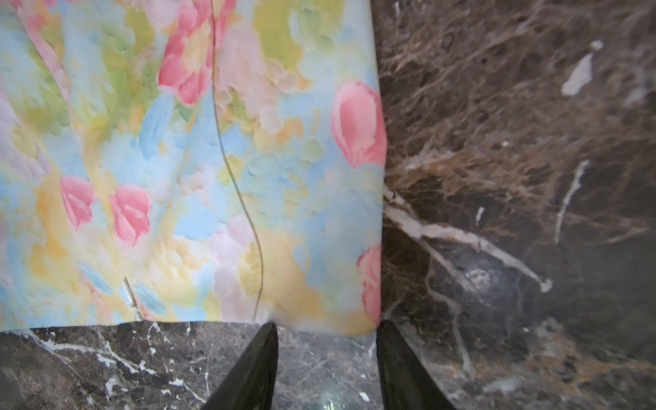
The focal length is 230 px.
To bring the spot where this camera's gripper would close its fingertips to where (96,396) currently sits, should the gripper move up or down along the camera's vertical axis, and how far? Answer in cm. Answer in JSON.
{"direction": "down", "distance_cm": 9.6}

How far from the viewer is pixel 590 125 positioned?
0.243ft

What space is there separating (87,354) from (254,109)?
9.09 inches

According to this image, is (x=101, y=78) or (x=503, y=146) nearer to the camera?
(x=503, y=146)

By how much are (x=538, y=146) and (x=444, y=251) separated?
0.153 ft

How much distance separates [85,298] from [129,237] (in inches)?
2.80

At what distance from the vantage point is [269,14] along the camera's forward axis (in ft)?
0.282

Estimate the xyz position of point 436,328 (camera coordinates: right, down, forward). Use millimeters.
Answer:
(48, 51, 100)

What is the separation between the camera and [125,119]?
0.359ft

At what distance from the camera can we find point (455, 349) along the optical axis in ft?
0.325

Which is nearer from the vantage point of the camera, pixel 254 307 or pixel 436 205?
pixel 436 205

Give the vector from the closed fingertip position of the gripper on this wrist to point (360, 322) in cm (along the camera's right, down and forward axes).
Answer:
(1.4, -0.2, 0.5)

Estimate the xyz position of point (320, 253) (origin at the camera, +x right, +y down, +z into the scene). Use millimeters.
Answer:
(-3, 20, 100)

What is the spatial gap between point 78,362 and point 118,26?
9.26 inches

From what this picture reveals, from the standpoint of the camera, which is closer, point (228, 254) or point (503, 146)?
point (503, 146)

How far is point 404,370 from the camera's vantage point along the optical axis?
68mm

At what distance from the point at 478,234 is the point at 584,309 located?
44 millimetres

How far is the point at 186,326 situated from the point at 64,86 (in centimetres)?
13.7

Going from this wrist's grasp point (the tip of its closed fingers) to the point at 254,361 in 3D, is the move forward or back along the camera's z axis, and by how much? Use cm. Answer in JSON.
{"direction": "back", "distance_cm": 2.4}

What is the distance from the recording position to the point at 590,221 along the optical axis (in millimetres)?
78

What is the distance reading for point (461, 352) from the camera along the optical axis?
0.323 feet

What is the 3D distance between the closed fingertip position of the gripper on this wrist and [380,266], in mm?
34

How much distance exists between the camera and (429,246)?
9.4 cm

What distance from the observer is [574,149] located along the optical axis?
0.251ft

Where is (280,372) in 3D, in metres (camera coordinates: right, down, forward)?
(-0.026, 0.088, 0.128)
